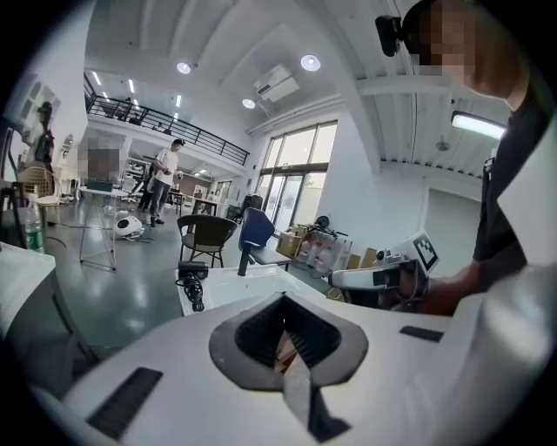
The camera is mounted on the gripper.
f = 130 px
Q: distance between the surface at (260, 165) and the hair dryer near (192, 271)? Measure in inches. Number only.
227.5

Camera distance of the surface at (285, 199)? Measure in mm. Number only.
4469

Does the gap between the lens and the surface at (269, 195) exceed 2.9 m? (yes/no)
Yes.

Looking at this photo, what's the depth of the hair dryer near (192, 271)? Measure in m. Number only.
0.435

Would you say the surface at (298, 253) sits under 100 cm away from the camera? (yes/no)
No.

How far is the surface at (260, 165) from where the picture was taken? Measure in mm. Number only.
5457

